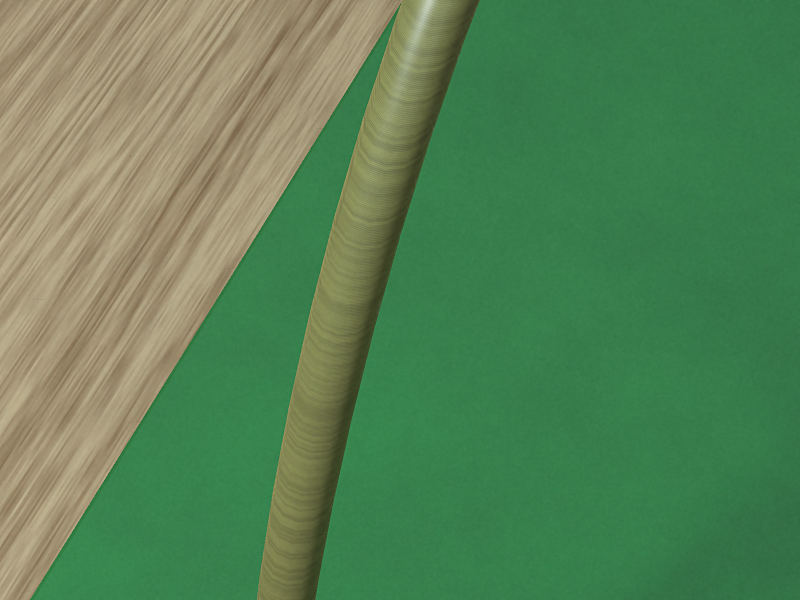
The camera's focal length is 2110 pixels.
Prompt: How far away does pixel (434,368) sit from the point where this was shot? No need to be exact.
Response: I'd estimate 32 in.

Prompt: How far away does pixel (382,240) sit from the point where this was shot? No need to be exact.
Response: I'd estimate 17 in.

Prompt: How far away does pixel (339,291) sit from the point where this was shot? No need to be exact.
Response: I'd estimate 17 in.

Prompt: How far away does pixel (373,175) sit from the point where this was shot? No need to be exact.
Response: I'd estimate 17 in.

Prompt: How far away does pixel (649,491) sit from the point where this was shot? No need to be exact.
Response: I'd estimate 31 in.

